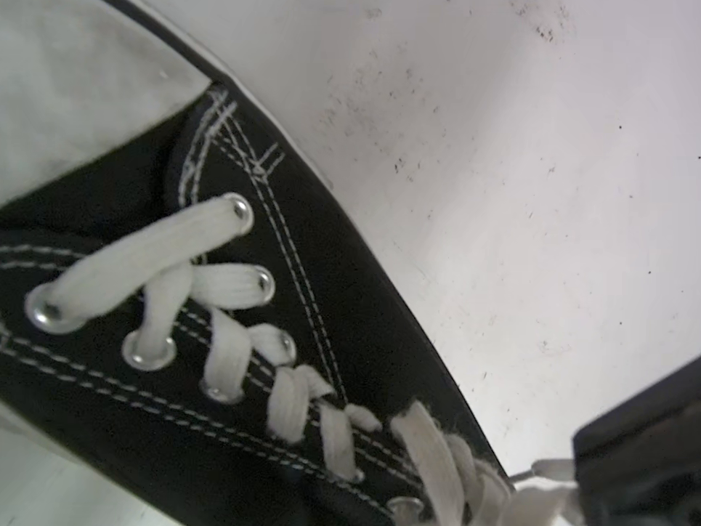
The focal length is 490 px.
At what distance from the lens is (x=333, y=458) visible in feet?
0.362

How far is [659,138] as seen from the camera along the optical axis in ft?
0.811

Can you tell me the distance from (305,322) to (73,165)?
0.188ft

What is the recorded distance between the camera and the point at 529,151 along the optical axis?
208mm

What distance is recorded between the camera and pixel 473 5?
20.5cm

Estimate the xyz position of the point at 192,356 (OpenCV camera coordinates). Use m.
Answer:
(-0.032, 0.019, 0.111)

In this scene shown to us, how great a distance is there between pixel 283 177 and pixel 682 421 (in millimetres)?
105

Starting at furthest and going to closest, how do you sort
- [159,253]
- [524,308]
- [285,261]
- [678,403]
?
[524,308] > [285,261] > [159,253] > [678,403]

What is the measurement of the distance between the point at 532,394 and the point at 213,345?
5.41 inches

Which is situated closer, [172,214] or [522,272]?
[172,214]

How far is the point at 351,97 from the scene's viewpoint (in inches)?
6.99

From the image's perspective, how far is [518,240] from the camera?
0.651 feet

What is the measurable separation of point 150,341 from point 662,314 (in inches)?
9.35

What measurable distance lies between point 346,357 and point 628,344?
159mm

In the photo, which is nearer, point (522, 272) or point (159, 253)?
point (159, 253)

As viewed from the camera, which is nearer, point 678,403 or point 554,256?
point 678,403

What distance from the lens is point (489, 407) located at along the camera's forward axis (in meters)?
0.182

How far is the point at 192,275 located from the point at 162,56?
0.048 m

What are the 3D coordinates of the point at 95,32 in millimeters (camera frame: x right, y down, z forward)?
(-49, -43, 117)

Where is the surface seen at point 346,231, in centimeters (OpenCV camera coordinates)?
(0.0, -0.8, 14.1)

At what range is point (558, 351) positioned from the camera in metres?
0.199

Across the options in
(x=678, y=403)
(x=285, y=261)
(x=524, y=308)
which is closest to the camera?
(x=678, y=403)

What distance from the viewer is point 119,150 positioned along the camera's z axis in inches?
4.48
